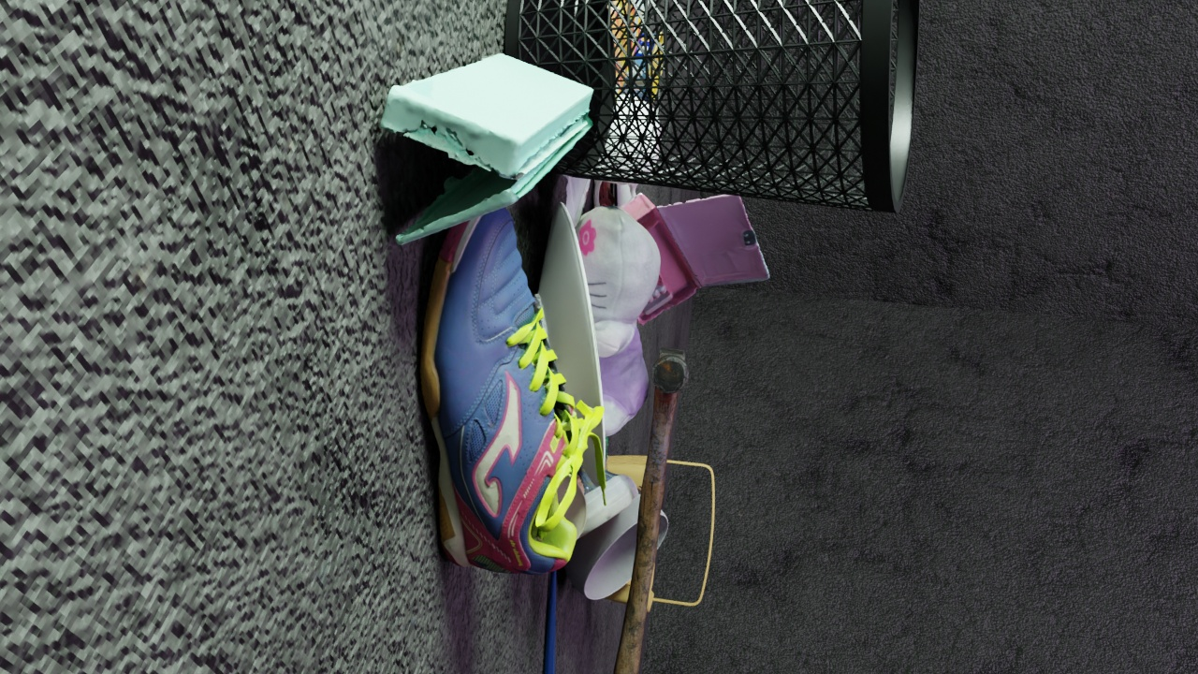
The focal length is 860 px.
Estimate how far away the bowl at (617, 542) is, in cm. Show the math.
Edges: (662, 511), (587, 598)
Actual span ≈ 13.4 cm
Span in pixels = √((662 − 587)² + (598 − 511)²) = 115 px
Depth = focal length × actual span / span in pixels = 860 × 13.4 / 115 = 100.2 cm
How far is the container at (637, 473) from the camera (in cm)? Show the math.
Edges: (669, 459), (669, 605)
Actual span ≈ 18.8 cm
Span in pixels = 605 − 459 = 146 px
Depth = focal length × actual span / span in pixels = 860 × 18.8 / 146 = 110.7 cm
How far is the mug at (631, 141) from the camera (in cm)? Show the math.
Edges: (628, 90), (624, 205)
Actual span ≈ 11.6 cm
Span in pixels = √((628 − 624)² + (205 − 90)²) = 115 px
Depth = focal length × actual span / span in pixels = 860 × 11.6 / 115 = 86.7 cm
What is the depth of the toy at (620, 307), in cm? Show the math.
Edges: (599, 205), (629, 421)
Actual span ≈ 20.0 cm
Span in pixels = √((629 − 599)² + (421 − 205)²) = 218 px
Depth = focal length × actual span / span in pixels = 860 × 20.0 / 218 = 78.9 cm
